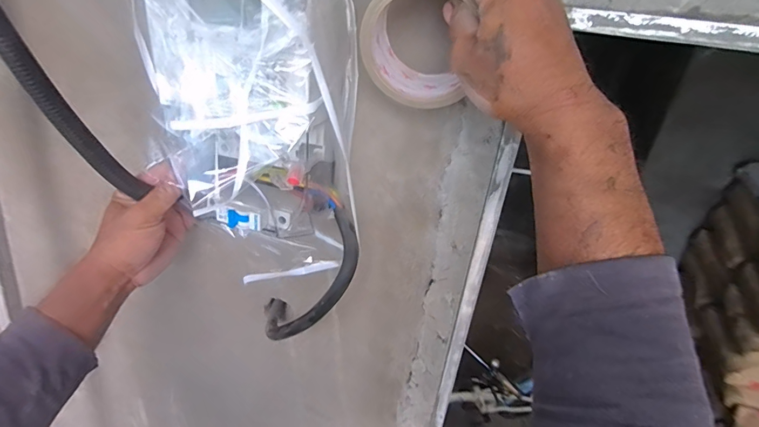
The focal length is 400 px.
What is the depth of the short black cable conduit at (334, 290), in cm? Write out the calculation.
Edges: (353, 225), (270, 340)
Actual size ≈ 14.4 cm
Apparent size = √((353 − 270)² + (340 − 225)²) = 142 px
Distance = focal length × actual size ÷ apparent size = 400 × 14.4 ÷ 142 = 40.6 cm
